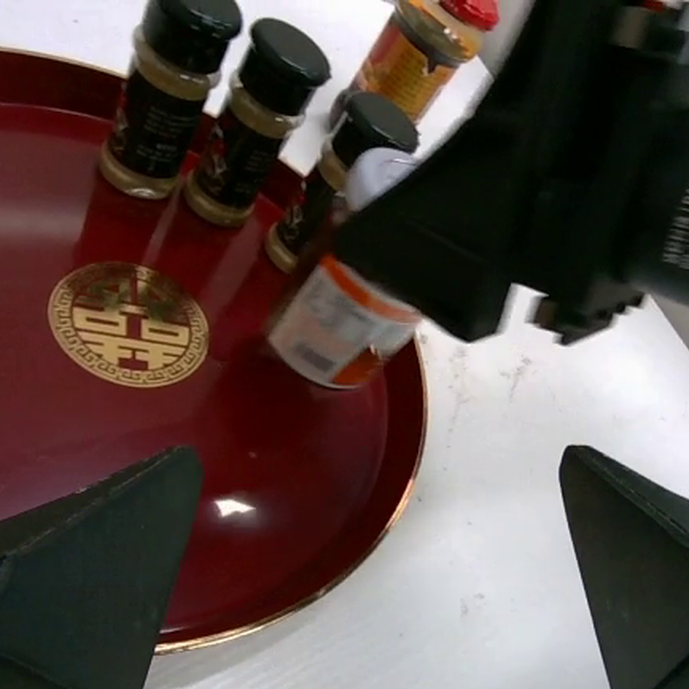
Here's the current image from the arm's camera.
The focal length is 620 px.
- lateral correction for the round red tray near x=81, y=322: Left
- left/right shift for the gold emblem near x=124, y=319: Left: 12 centimeters
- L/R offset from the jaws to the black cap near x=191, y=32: Left: 8 centimeters
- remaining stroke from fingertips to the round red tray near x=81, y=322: 11 centimeters
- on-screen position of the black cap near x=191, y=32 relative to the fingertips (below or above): Above
